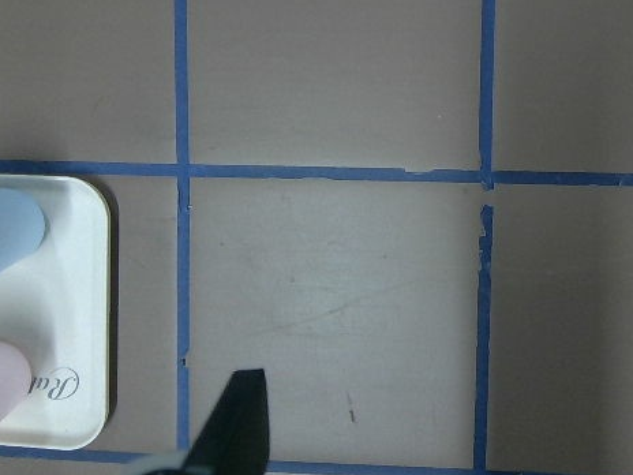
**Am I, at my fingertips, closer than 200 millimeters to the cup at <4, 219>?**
No

